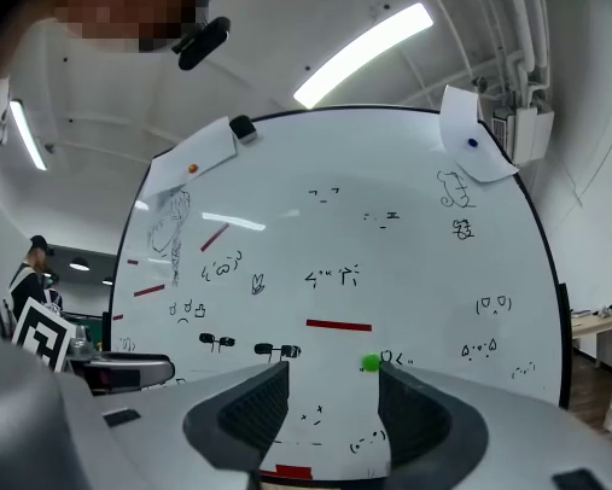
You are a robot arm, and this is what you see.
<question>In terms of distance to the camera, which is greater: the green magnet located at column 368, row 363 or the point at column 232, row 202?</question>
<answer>the point at column 232, row 202</answer>
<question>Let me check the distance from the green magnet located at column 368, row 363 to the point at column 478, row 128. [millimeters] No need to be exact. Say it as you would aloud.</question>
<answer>seven hundred thirty-three millimetres</answer>
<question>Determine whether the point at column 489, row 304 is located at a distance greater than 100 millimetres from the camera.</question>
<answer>yes</answer>
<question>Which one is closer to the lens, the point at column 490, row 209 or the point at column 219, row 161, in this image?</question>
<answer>the point at column 490, row 209</answer>
